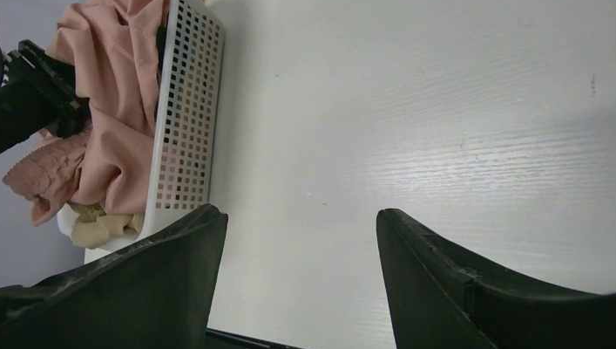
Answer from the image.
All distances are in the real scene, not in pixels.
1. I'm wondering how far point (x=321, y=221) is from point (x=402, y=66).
I'd say 17.0 cm.
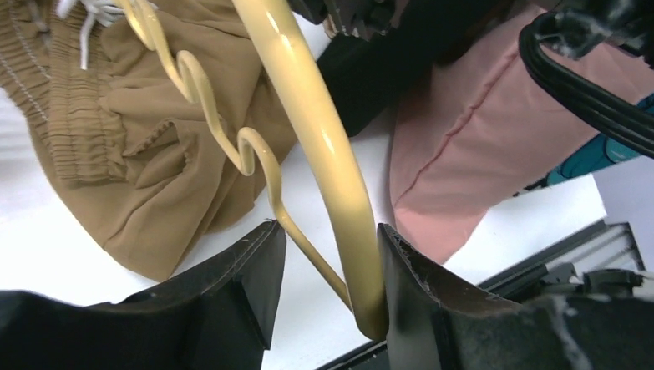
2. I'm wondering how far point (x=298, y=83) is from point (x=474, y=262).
I'd say 44.7 cm.
